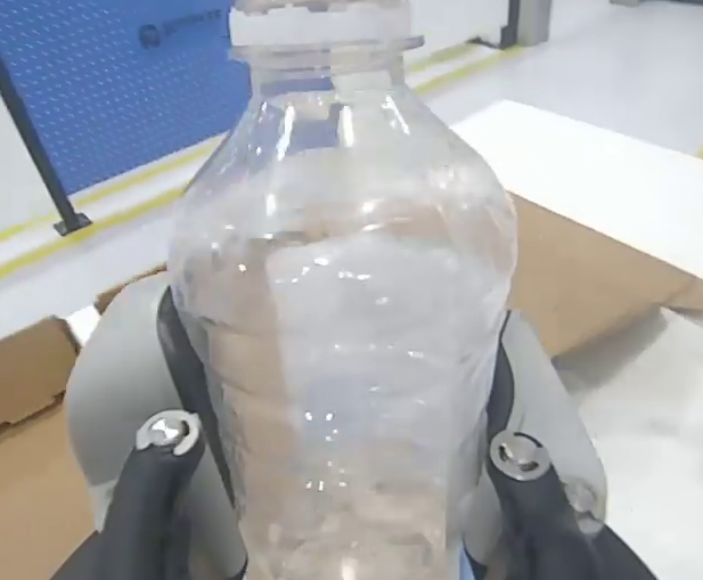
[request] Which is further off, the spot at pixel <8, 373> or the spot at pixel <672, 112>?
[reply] The spot at pixel <672, 112>
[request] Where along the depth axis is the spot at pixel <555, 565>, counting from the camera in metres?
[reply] 0.07 m
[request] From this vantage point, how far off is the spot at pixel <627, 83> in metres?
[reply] 2.89 m
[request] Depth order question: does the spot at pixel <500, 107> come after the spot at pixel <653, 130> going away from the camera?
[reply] No
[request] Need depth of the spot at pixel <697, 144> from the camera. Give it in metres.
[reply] 2.32 m
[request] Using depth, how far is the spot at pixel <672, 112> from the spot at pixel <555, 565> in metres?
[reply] 3.05 m
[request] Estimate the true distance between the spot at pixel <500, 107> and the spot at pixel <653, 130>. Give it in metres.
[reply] 1.99 m
